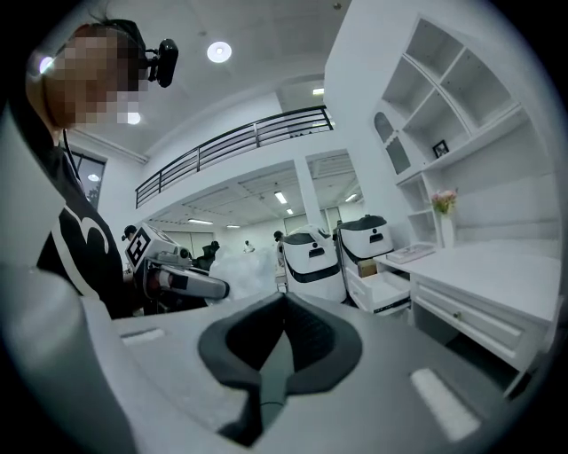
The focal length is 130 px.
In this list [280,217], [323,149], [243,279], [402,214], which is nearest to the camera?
[243,279]

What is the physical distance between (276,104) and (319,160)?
199.9 centimetres

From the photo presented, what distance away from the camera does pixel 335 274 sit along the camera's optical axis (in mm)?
1354

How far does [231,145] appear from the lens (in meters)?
2.718

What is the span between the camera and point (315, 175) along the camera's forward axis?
3315 mm

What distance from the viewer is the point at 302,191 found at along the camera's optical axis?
2.234 m

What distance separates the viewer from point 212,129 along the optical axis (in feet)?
9.635

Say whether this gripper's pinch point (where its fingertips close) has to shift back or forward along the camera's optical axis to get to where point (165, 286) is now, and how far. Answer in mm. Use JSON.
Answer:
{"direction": "forward", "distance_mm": 39}

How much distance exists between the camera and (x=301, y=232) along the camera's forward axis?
4.566 ft

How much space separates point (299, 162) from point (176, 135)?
421.1cm

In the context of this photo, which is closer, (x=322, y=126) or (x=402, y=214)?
(x=402, y=214)

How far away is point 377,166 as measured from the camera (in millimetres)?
1424

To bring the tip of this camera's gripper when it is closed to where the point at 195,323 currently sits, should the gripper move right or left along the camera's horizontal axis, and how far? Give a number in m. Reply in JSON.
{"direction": "left", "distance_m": 0.040}

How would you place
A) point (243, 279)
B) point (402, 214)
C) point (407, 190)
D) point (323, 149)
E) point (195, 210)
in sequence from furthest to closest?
1. point (195, 210)
2. point (323, 149)
3. point (402, 214)
4. point (407, 190)
5. point (243, 279)

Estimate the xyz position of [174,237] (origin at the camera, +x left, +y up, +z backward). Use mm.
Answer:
(4804, -526, -4880)

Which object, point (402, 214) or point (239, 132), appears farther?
point (239, 132)

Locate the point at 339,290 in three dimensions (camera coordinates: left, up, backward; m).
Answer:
(-0.603, -0.718, -1.329)

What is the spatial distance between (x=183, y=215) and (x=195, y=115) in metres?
3.396

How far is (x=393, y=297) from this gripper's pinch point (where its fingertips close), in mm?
770

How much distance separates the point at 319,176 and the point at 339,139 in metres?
1.419

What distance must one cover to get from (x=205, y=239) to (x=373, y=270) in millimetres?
7144

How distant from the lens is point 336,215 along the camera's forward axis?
6.301m

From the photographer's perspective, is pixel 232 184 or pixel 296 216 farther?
pixel 296 216

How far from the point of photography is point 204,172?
2.586 meters

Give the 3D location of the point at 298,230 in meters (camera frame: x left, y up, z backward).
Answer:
(-0.152, -0.063, -1.432)

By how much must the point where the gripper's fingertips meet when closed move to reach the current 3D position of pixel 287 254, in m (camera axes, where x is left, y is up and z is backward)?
(-0.035, -0.276, -1.348)

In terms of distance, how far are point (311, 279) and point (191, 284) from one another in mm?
1345
